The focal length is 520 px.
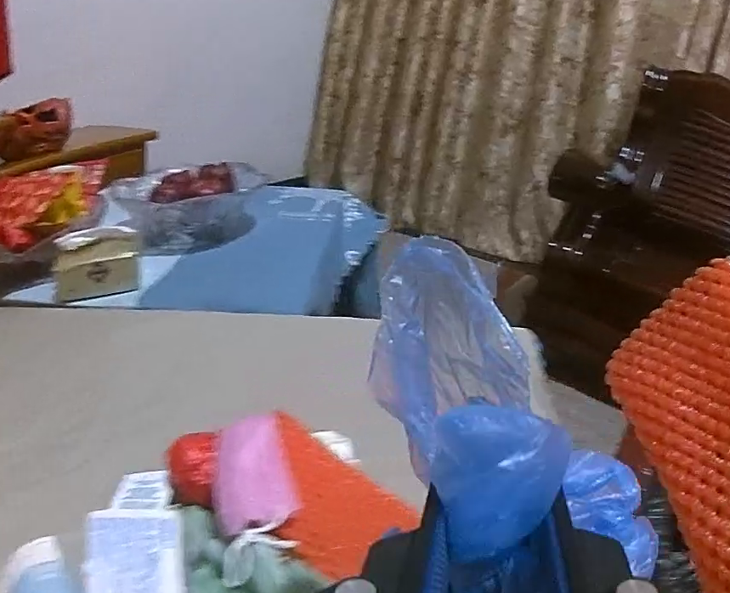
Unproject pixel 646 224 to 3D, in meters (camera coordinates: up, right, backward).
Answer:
(0.275, 0.950, -1.612)

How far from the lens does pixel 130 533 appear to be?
0.772 feet

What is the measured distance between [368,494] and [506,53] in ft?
7.124

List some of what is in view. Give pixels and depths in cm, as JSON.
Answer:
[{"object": "floppy blue plastic bag", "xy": [483, 459], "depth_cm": 9.7}]

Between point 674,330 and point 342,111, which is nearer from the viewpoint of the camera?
point 674,330

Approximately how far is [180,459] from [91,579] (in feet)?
0.372

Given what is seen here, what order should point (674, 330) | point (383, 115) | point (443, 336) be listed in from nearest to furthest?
point (443, 336)
point (674, 330)
point (383, 115)

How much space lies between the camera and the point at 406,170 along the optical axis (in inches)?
96.00

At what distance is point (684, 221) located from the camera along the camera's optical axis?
5.021 ft

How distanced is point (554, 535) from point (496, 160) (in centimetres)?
226.3

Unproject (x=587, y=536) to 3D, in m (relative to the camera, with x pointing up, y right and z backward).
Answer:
(-0.045, 0.040, -0.084)

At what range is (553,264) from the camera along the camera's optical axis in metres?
1.319

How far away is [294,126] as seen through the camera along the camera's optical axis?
2.574m

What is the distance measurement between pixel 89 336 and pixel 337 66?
2.315 metres

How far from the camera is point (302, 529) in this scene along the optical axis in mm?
276

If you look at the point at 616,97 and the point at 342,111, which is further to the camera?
the point at 342,111

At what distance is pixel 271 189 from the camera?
3.587 ft

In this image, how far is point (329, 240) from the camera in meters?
0.856
